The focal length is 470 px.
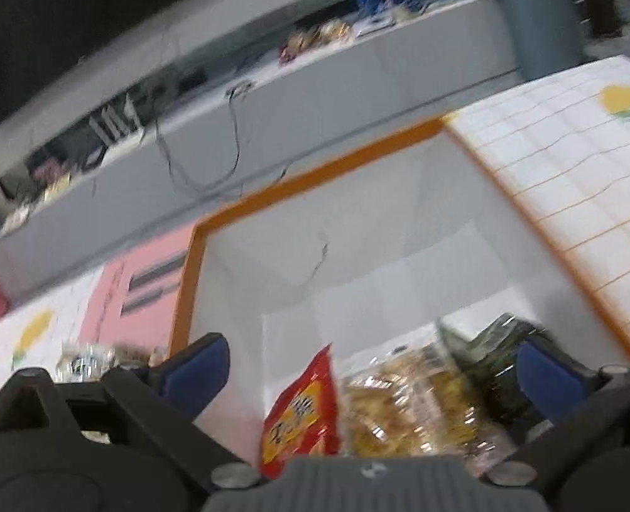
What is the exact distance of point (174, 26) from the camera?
1522 millimetres

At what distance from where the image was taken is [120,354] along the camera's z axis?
1.325ft

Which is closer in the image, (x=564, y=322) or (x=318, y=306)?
(x=564, y=322)

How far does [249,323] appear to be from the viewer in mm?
382

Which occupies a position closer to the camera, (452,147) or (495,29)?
(452,147)

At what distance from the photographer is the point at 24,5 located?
1.316 metres

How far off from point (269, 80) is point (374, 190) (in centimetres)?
121.9

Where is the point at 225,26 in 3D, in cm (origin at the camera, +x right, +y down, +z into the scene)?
(-34.6, -81.8, 154.7)

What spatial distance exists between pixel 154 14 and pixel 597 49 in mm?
1564

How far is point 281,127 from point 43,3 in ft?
3.411

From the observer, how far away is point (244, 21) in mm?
1543

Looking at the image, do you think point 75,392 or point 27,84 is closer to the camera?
point 75,392

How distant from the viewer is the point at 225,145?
155.5 cm

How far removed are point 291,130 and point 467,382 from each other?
4.558ft

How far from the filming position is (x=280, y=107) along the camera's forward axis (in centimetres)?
149.3

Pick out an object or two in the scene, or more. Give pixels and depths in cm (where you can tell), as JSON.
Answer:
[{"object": "red snack bag", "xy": [304, 418]}, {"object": "golden packet", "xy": [407, 411], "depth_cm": 25.6}]

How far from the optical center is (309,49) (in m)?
1.515

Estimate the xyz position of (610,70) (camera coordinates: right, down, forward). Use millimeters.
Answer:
(372, -236, 482)
